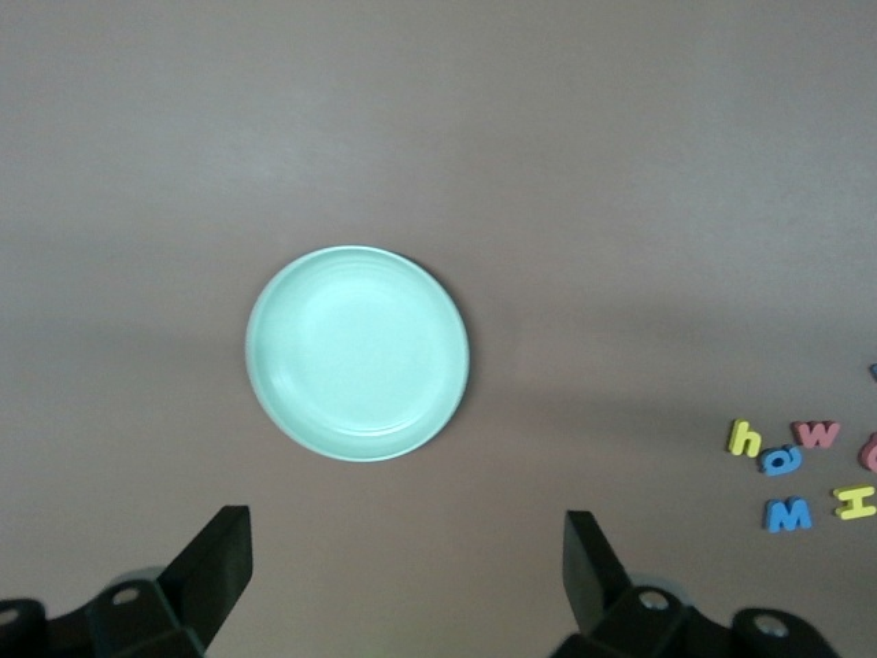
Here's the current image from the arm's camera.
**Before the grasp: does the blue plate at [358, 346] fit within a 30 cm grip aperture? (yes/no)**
Yes.

